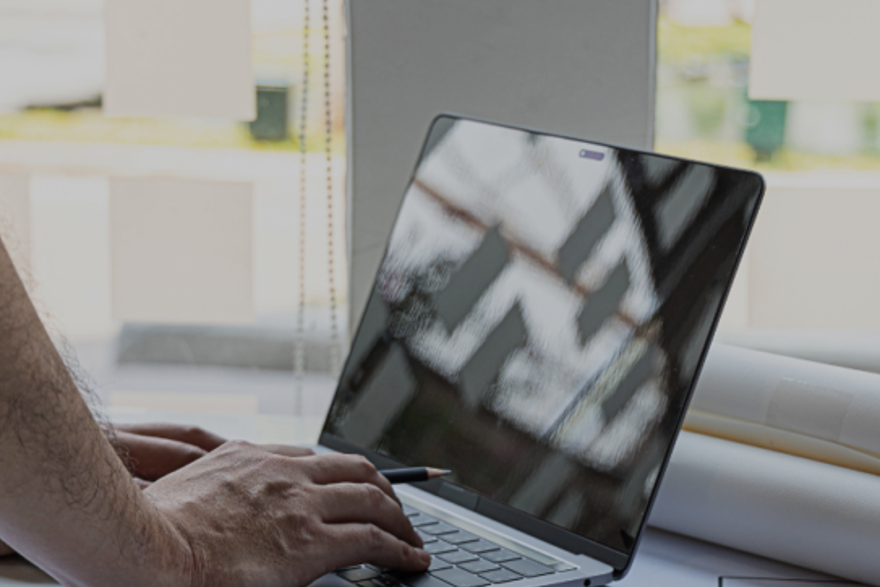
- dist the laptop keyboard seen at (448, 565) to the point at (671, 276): 0.2 metres
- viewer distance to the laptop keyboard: 1.3 metres
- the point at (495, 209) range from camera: 1.4 metres
